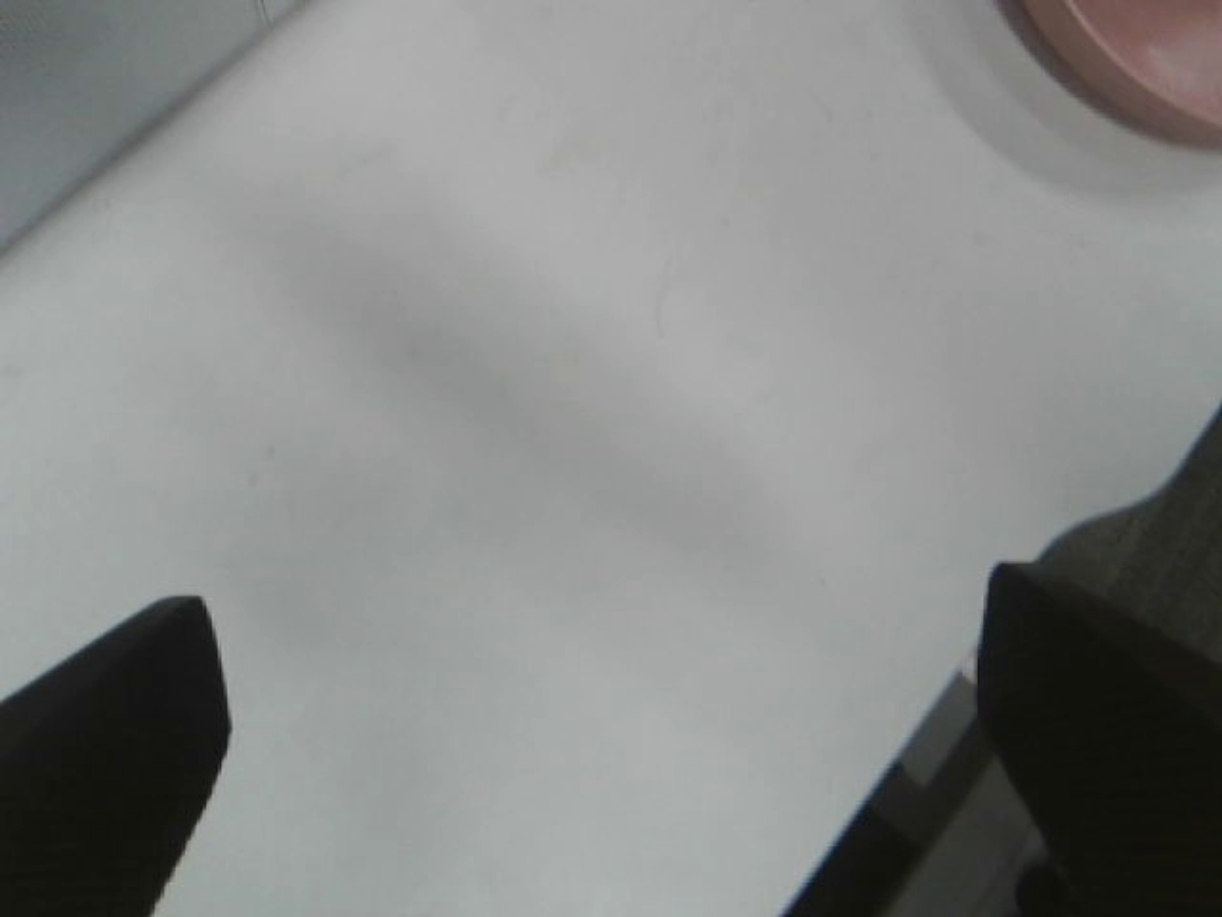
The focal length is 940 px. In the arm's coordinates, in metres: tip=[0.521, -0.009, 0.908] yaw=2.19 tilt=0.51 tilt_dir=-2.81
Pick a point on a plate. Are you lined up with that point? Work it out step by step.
Plate: pixel (1137, 58)
Where the gripper would land: (502, 587)
Gap right in the picture ~ 0.248 m
Gap up in the picture ~ 0.210 m
Picture right, in the arm's axes = (cos(yaw), sin(yaw)) = (cos(2.19), sin(2.19)) = (-0.580, 0.814)
Picture up, in the arm's axes = (-sin(yaw), cos(yaw)) = (-0.814, -0.580)
Move = gap right * picture right + gap up * picture up = 0.248 * (-0.580, 0.814) + 0.210 * (-0.814, -0.580) = (-0.315, 0.080) m
New position = tip + move = (0.521, -0.009) + (-0.315, 0.080) = (0.206, 0.071) m
Distance to move = sqrt((-0.315)**2 + 0.080**2) = 0.325 m
Lined up (within 0.02 m)? 0.325 >= 0.02, so no
